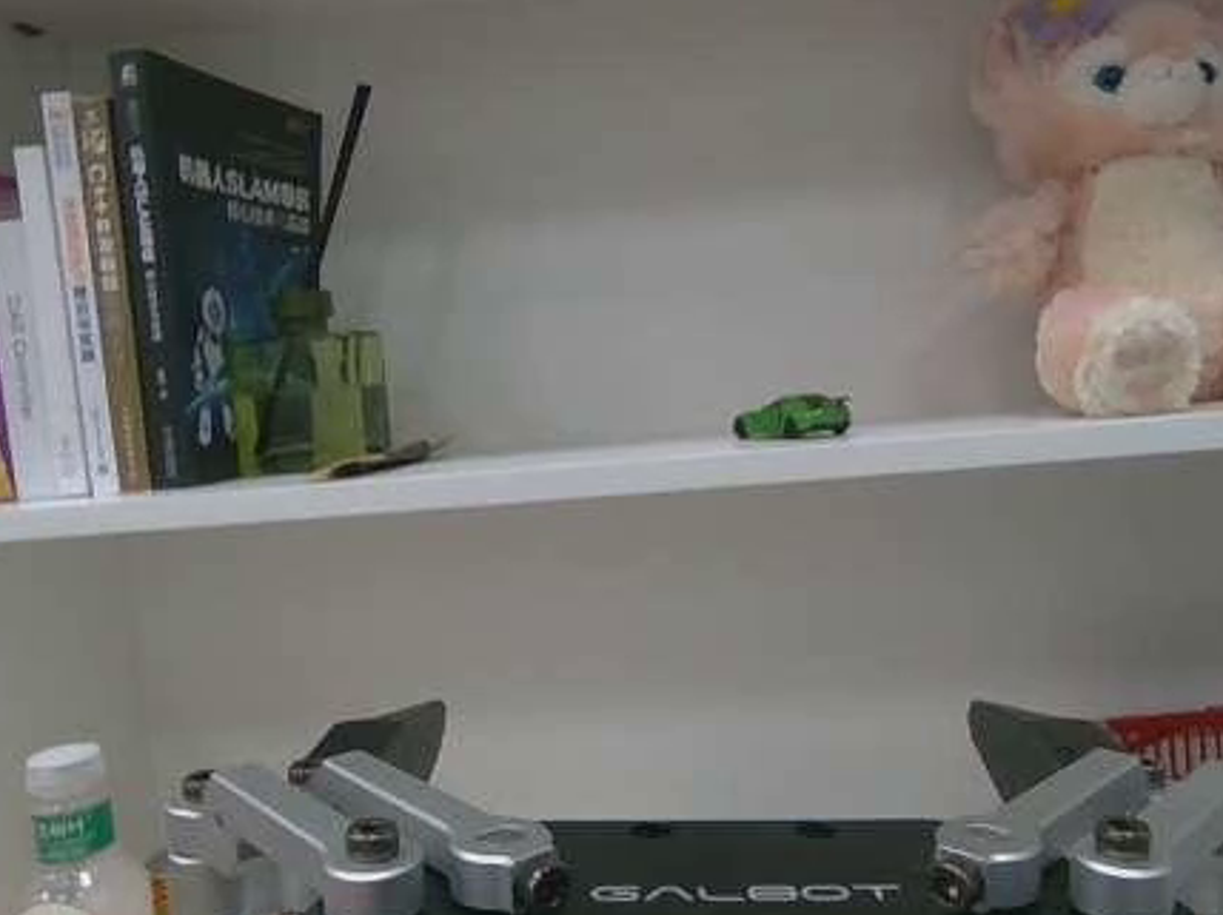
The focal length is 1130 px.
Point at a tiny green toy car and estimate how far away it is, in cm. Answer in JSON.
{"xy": [802, 414], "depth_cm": 63.3}
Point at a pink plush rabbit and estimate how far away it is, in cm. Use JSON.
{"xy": [1133, 121], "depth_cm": 66.3}
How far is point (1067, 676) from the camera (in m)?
0.816
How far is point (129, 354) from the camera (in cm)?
66.5
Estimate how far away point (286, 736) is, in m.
0.877
